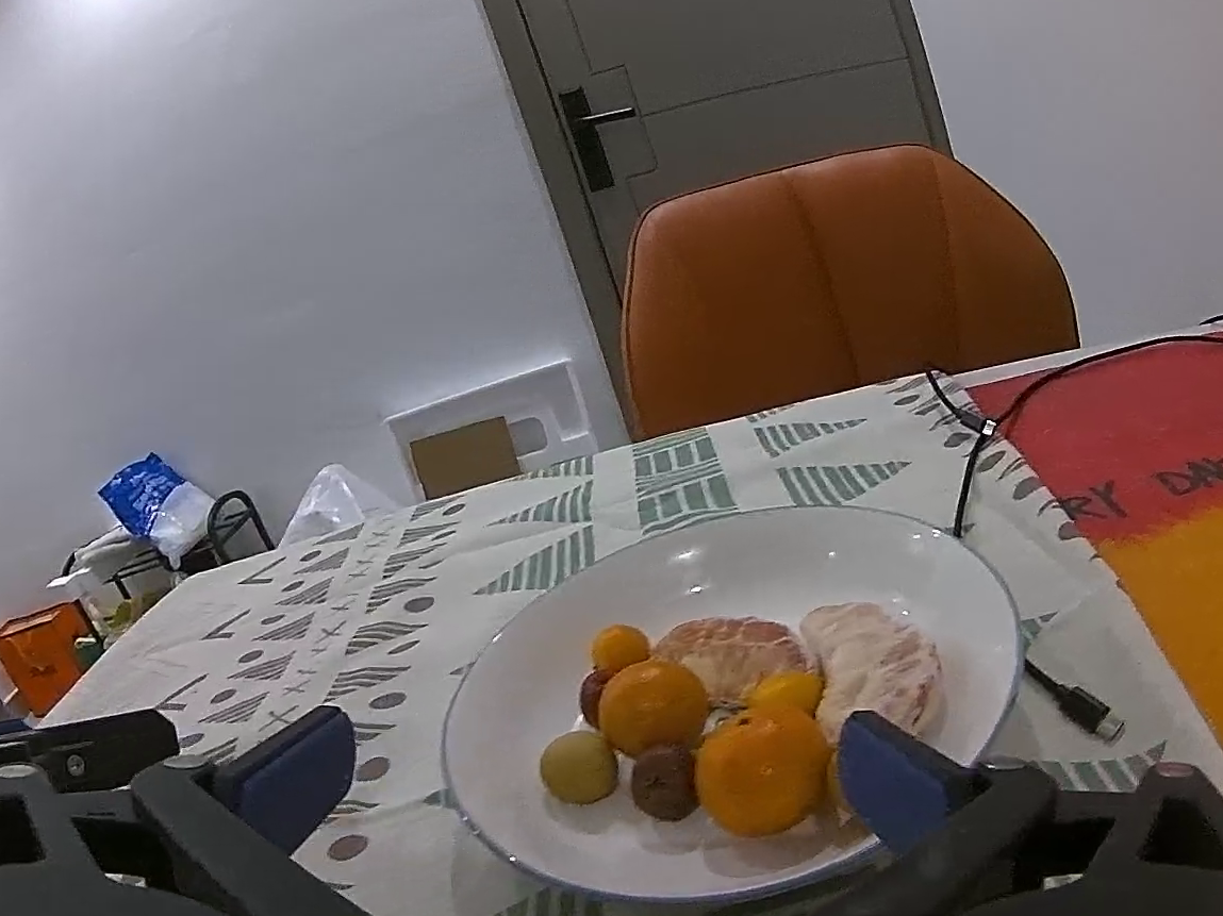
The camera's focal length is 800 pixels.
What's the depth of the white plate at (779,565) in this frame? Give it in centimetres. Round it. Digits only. 34
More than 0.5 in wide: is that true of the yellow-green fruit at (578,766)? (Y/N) Y.
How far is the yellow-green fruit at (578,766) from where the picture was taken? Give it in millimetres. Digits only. 266
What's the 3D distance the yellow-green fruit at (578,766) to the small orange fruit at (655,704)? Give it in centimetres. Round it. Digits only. 3
